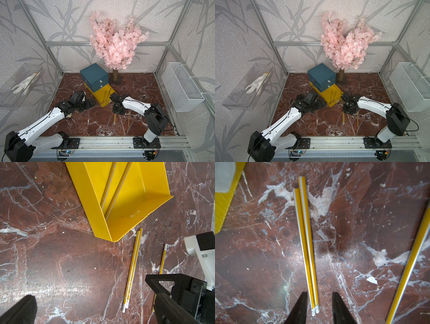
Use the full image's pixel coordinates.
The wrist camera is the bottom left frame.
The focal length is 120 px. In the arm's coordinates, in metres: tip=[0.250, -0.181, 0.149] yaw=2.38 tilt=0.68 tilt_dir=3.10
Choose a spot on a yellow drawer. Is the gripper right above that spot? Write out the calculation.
Yellow drawer: at (145, 177)
Going straight down, the gripper lands at: (52, 258)
Gap right in the picture: about 0.217 m
Gap up in the picture: about 0.163 m
Picture right, in the arm's axes = (cos(yaw), sin(yaw)) = (cos(2.38), sin(2.38)) = (-0.724, 0.690)
Picture up, in the arm's axes = (-sin(yaw), cos(yaw)) = (-0.690, -0.724)
Move = gap right * picture right + gap up * picture up = 0.217 * (-0.724, 0.690) + 0.163 * (-0.690, -0.724) = (-0.270, 0.032) m
Target = tip + move = (0.250, -0.181) + (-0.270, 0.032) = (-0.020, -0.149) m
Length of the move = sqrt((-0.270)^2 + 0.032^2) = 0.272 m
Lined up (within 0.02 m)? 0.272 >= 0.02, so no
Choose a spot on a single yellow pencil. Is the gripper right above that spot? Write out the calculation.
Single yellow pencil: at (162, 260)
Going straight down, the gripper lands at: (52, 258)
Gap right in the picture: about 0.324 m
Gap up in the picture: about -0.045 m
Picture right, in the arm's axes = (cos(yaw), sin(yaw)) = (cos(2.38), sin(2.38)) = (-0.724, 0.690)
Picture up, in the arm's axes = (-sin(yaw), cos(yaw)) = (-0.690, -0.724)
Move = gap right * picture right + gap up * picture up = 0.324 * (-0.724, 0.690) + (-0.045) * (-0.690, -0.724) = (-0.204, 0.256) m
Target = tip + move = (0.250, -0.181) + (-0.204, 0.256) = (0.046, 0.075) m
Length of the move = sqrt((-0.204)^2 + 0.256^2) = 0.327 m
Lined up (within 0.02 m)? 0.327 >= 0.02, so no
